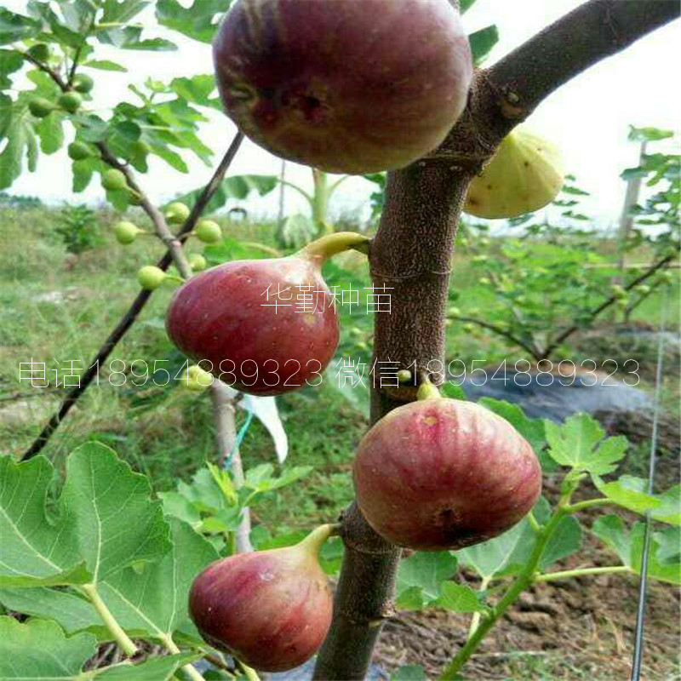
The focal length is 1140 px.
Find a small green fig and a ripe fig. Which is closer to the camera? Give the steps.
Small green fig: at (517, 178), depth ≈ 42.2 cm
Ripe fig: at (261, 319), depth ≈ 35.8 cm
Comparison: 35.8 < 42.2
Closer: ripe fig
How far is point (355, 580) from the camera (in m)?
0.430
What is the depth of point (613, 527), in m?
0.577
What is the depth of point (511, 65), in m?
0.334
